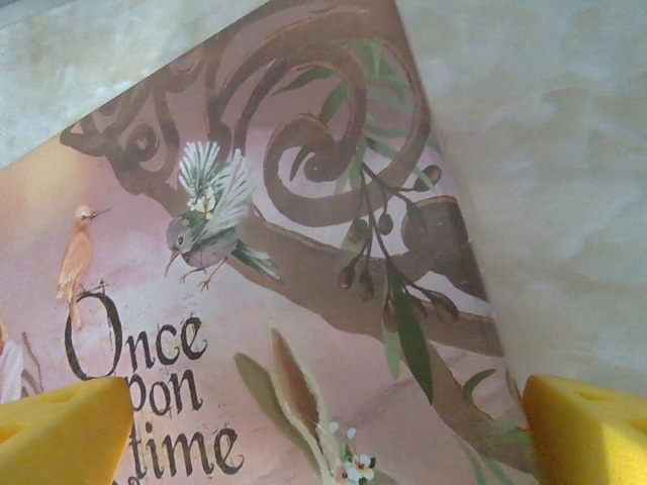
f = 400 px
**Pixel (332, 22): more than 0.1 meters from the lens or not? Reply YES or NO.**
YES.

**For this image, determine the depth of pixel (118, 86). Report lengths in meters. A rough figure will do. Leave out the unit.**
0.25

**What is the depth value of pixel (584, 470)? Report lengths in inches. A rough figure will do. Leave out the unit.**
3

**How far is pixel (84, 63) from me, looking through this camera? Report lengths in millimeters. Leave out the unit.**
265

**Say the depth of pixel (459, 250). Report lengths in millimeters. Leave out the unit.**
157

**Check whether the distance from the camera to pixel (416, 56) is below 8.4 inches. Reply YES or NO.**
YES.

